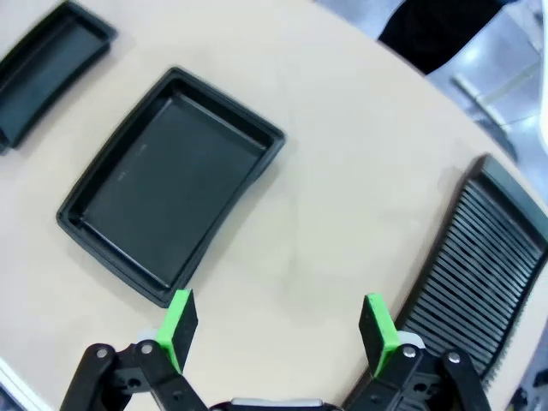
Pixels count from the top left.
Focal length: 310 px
Prompt: Give me the depth of the spot at column 289, row 314. (Unit: inches) Use a full sentence.
Response: In camera coordinates, the spot at column 289, row 314 has a depth of 11.1 inches.

Prompt: What's the distance from my viewpoint to the spot at column 471, row 390 in inches? Use a full sentence.
Response: Along the camera's viewing axis, the spot at column 471, row 390 is 2.7 inches out.

Prompt: Depth estimate for the spot at column 68, row 143, please. (Unit: inches) Use a full sentence.
Response: The image puts the spot at column 68, row 143 at a depth of 10.8 inches.

Prompt: Estimate depth: the spot at column 130, row 113. (Unit: inches) Use a full sentence.
Response: The camera is separated from the spot at column 130, row 113 by 10.1 inches.

Prompt: please estimate depth for the spot at column 352, row 142
(Unit: inches) Use a full sentence.
Response: Judging by eye, the spot at column 352, row 142 is 12.4 inches from the camera.

